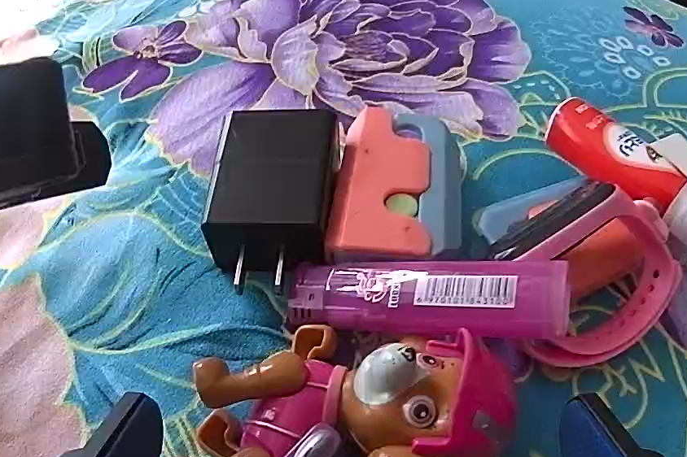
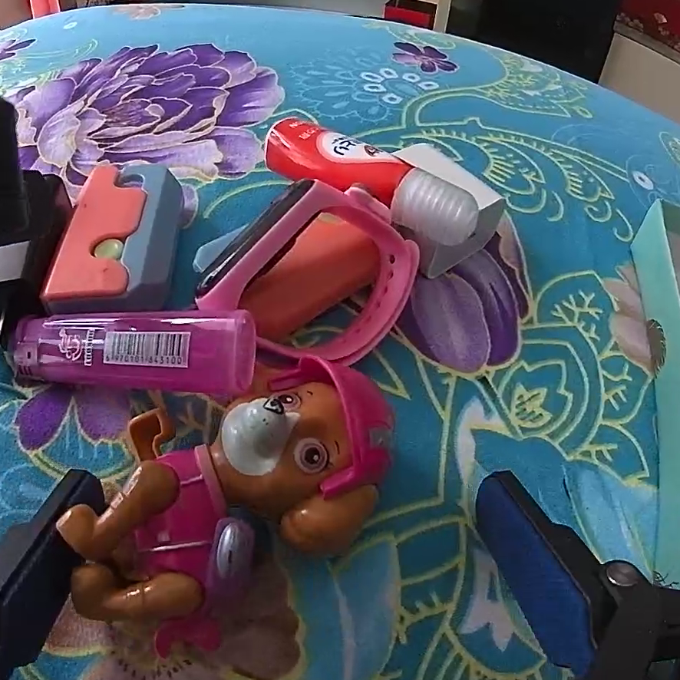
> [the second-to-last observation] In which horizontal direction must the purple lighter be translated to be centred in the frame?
left
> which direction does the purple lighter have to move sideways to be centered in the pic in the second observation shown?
right
